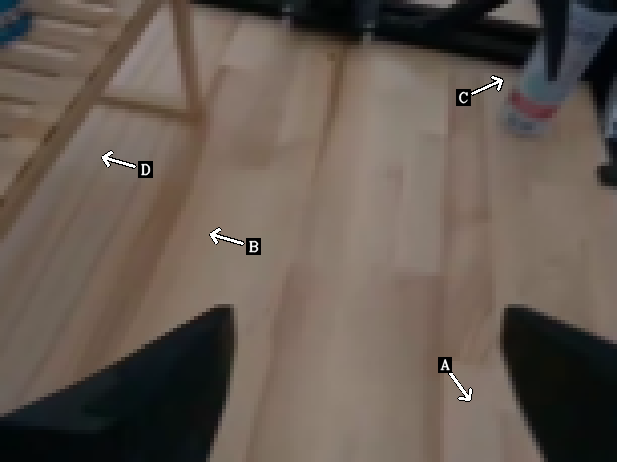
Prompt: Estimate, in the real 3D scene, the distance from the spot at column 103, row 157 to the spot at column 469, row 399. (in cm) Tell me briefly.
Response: About 40.2cm apart.

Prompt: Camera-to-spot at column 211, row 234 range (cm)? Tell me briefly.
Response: 43.7cm or so.

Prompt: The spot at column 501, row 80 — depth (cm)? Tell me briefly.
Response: Around 61.8cm.

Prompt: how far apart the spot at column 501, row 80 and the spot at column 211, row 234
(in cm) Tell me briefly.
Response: I get 43.5cm.

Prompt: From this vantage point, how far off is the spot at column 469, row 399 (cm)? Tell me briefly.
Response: About 36.6cm from the camera.

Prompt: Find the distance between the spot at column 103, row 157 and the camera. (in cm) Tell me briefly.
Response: Maybe 47.9cm.

